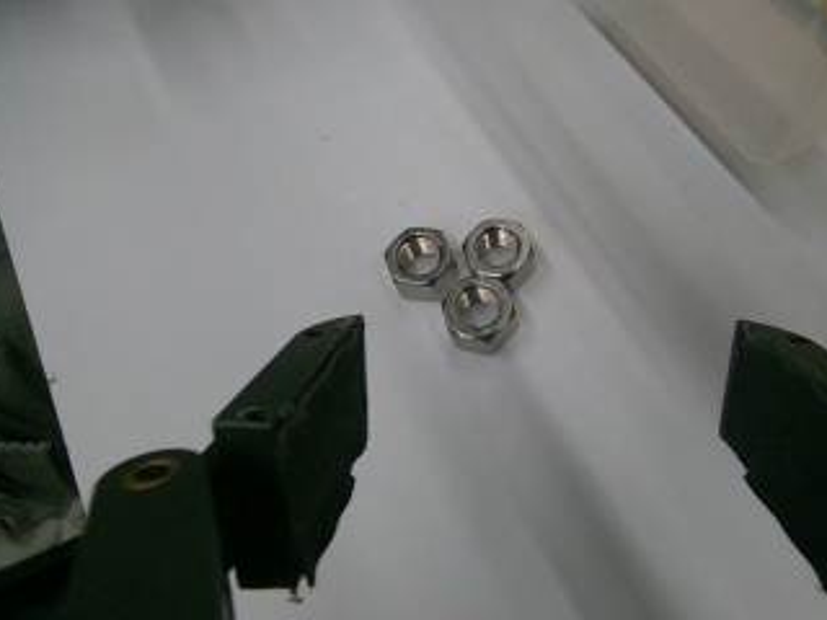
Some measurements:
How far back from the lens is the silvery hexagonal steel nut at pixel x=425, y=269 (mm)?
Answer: 191 mm.
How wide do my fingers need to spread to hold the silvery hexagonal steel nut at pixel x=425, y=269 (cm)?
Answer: 2 cm.
